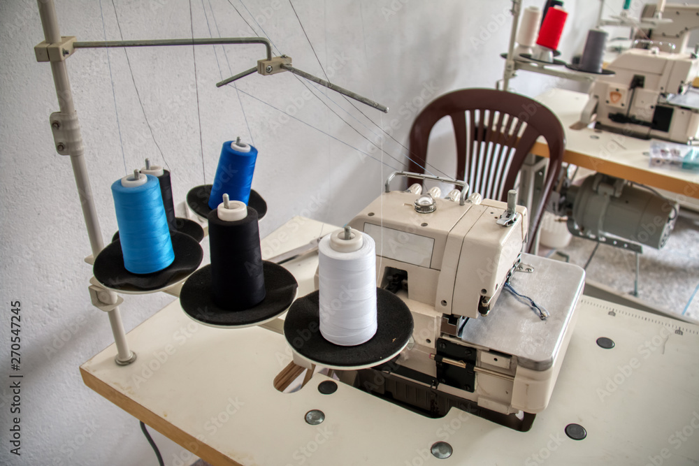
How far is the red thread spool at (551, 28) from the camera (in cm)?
236.7
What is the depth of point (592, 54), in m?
2.451
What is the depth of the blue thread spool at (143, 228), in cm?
91.3
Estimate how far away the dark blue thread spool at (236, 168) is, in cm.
110.2
